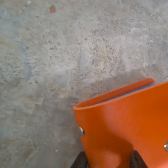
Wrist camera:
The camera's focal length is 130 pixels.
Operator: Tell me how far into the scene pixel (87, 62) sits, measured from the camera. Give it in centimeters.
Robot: Around 9.2 centimeters
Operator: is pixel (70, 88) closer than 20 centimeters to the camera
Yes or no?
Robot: Yes
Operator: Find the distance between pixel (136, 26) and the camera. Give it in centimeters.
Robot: Around 9.6 centimeters
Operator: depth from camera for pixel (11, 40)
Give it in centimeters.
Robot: Around 8.3 centimeters
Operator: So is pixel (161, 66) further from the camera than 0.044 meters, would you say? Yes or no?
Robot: Yes
